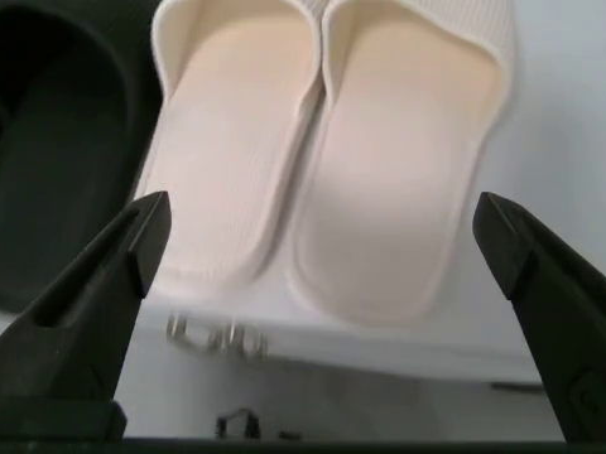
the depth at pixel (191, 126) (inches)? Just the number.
10.5
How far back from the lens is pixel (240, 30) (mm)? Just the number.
298
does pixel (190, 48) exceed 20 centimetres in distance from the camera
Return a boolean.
true
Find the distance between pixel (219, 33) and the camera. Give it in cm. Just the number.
29.9
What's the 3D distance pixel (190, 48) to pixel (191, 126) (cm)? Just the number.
7.0
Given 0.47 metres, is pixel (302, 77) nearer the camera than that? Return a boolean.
true
